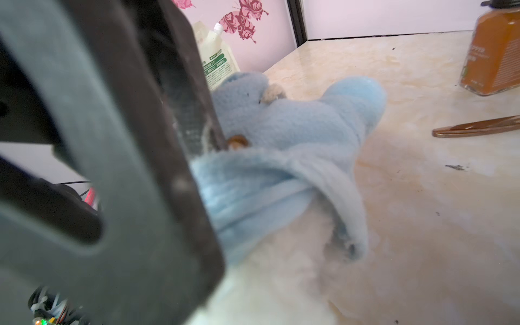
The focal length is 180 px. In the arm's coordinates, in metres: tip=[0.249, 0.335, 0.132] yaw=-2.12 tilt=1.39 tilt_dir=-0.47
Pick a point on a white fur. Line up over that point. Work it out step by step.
White fur: at (269, 290)
Where the gripper would land: (302, 319)
Gap right in the image ≈ 0.016 m, after correcting for the viewing angle (in raw pixels, the point is left of the landing spot)
Gap up in the image ≈ -0.023 m, after correcting for the viewing angle (in raw pixels, the point is above the landing spot)
Image right, in the arm's axes = (cos(yaw), sin(yaw)) = (cos(-2.12), sin(-2.12)) = (-0.522, -0.853)
Image up, in the arm's axes = (-sin(yaw), cos(yaw)) = (0.853, -0.522)
Move = gap right * image right + gap up * image up = 0.016 * (-0.522, -0.853) + (-0.023) * (0.853, -0.522) = (-0.028, -0.002) m
New position = tip + move = (0.249, 0.335) + (-0.028, -0.002) = (0.221, 0.333) m
Length of the move = sqrt((-0.028)^2 + (-0.002)^2) = 0.028 m
Lined up to begin with (within 0.02 m)? 0.028 >= 0.02, so no
